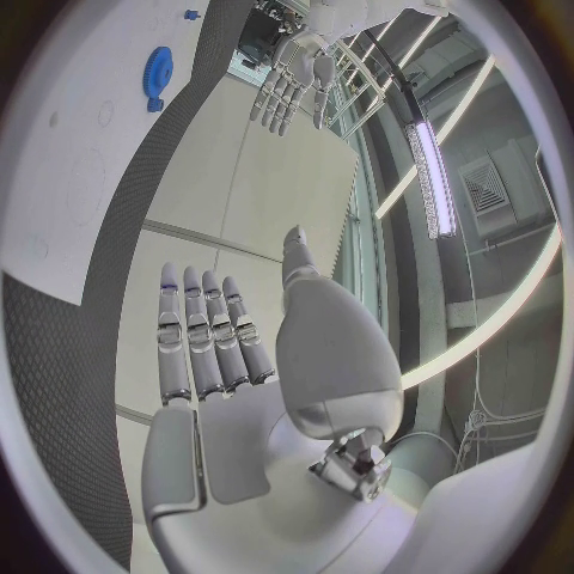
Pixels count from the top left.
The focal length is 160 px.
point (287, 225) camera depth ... 107.9 cm
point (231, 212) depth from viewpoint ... 94.5 cm
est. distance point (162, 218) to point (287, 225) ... 83.2 cm
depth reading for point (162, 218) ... 81.2 cm
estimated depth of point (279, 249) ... 108.9 cm
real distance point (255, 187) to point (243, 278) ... 48.5 cm
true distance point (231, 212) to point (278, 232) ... 32.7 cm
